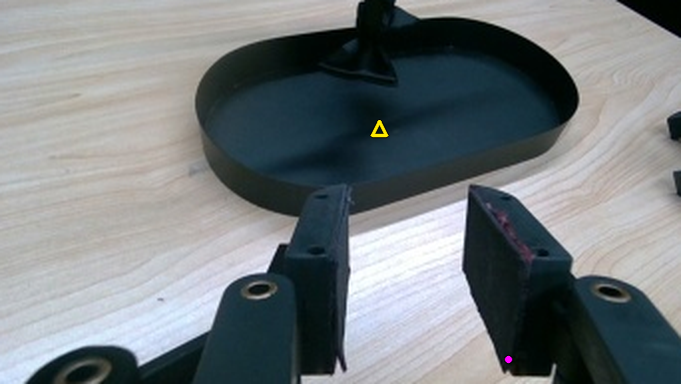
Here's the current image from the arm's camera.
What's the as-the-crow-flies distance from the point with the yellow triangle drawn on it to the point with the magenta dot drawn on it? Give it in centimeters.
~25.4 cm
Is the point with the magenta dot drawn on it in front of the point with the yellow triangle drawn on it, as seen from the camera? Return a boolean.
true
